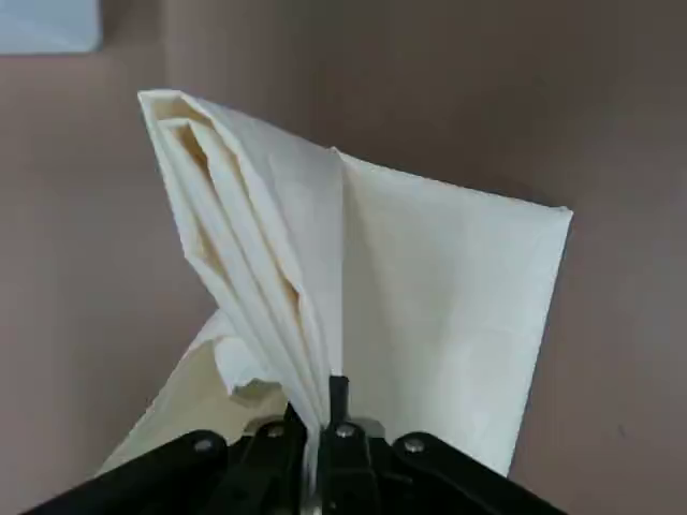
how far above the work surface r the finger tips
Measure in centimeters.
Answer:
15.0
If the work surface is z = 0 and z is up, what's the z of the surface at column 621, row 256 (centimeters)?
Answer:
0.0
